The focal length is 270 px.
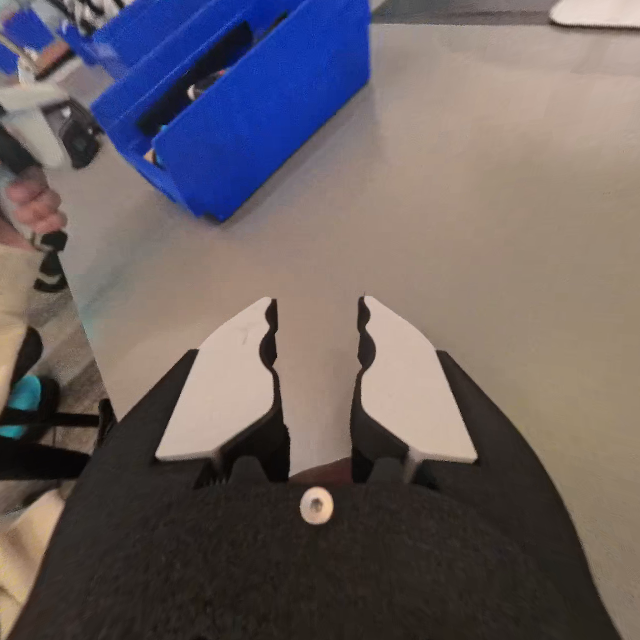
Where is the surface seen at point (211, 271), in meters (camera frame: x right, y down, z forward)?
(-0.115, -0.052, 0.285)

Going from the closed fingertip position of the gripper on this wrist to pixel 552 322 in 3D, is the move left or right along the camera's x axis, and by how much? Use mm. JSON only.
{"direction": "right", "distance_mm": 143}

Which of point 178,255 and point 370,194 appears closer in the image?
point 370,194

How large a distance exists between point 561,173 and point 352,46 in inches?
10.08

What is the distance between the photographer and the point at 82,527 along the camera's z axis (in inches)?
1.94

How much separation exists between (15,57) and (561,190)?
2111mm

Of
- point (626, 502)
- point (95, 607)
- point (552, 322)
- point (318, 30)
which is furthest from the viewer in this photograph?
point (318, 30)

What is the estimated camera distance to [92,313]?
32.2 cm

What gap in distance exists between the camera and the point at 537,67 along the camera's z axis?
0.851ft

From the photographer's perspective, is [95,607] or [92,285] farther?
[92,285]

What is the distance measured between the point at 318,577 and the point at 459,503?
3.1 cm

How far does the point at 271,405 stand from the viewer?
72 mm

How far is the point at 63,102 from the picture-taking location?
27.5 cm

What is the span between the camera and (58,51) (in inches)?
44.49

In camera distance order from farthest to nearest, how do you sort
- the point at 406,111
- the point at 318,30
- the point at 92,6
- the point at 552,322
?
1. the point at 92,6
2. the point at 406,111
3. the point at 318,30
4. the point at 552,322

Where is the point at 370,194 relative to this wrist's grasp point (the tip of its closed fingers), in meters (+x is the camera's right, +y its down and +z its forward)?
(0.049, -0.112, 0.116)

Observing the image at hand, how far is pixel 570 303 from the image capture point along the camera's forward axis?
16.6 cm

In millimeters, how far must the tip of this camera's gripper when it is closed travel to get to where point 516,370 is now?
126

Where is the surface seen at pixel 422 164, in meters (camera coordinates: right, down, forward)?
(0.097, -0.148, 0.255)

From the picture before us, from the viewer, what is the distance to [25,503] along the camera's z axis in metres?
1.10

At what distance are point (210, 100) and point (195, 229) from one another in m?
0.14

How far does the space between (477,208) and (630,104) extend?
14.2 centimetres

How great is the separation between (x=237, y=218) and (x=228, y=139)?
0.08 meters

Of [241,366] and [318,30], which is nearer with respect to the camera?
[241,366]

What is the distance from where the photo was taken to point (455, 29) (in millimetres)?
330

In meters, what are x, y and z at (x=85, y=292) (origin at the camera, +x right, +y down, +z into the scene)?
(-0.301, -0.035, 0.345)

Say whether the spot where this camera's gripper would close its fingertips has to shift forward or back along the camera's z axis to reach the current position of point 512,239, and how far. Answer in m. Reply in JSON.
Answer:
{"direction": "forward", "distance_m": 0.052}
